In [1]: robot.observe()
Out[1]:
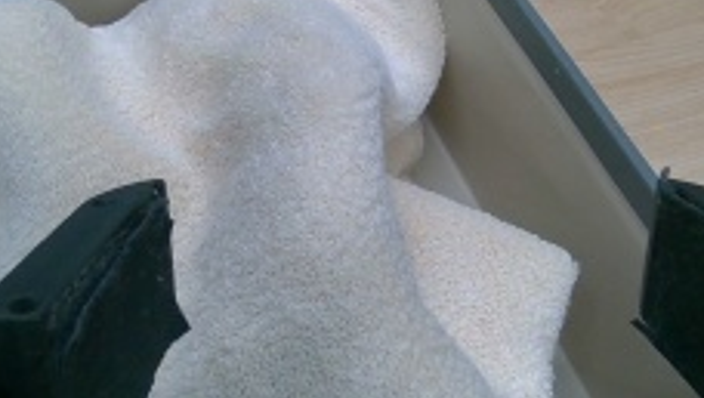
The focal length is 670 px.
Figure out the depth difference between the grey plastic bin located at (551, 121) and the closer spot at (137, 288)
13.5 cm
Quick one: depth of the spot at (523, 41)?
21.9 cm
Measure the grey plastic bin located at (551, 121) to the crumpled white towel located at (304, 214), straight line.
10.7 cm
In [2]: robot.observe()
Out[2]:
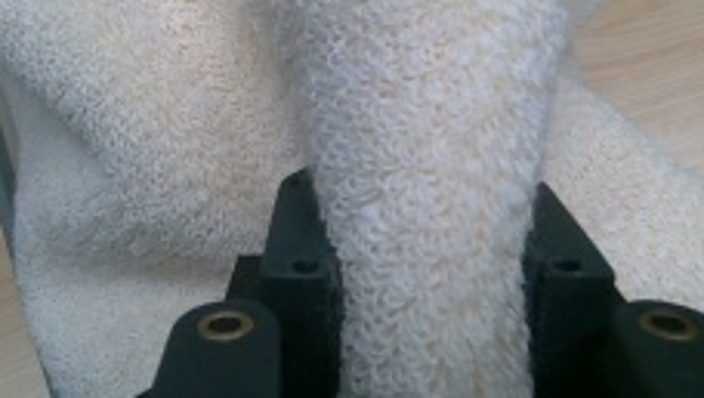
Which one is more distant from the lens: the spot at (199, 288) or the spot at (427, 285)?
the spot at (199, 288)
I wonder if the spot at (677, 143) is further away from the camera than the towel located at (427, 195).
yes
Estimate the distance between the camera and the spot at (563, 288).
7.7 cm
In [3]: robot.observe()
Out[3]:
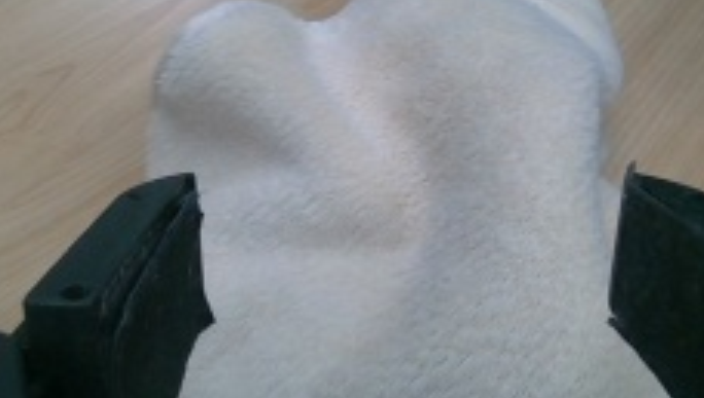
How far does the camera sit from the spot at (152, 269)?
8.0 cm
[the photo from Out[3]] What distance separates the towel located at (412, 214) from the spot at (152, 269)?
12.3 cm
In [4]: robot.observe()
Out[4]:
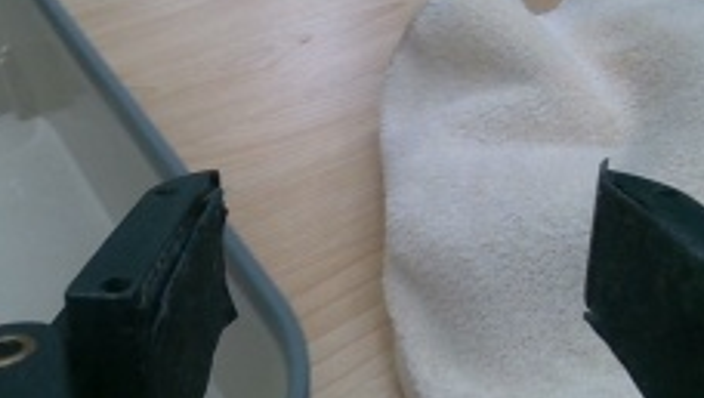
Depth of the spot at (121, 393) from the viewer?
7.1 cm
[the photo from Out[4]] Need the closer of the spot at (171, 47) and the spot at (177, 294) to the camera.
the spot at (177, 294)
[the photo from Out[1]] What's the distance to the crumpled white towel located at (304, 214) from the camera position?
14.7 cm
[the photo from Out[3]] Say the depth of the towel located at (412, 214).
19.6 cm
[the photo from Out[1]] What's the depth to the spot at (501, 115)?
24.3 cm
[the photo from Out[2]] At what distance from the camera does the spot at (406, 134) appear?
8.7 cm
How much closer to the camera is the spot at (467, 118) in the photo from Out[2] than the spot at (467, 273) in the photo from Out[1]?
10.5 cm
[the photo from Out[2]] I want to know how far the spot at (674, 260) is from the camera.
9.7 cm
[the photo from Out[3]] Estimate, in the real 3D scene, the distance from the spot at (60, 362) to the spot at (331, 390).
11.4 cm
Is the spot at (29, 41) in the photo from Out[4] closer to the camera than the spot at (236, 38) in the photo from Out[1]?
no
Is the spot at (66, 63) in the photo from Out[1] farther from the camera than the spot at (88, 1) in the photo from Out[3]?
no
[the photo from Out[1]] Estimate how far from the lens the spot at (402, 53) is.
24.3 cm
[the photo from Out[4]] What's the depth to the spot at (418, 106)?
29.7 cm
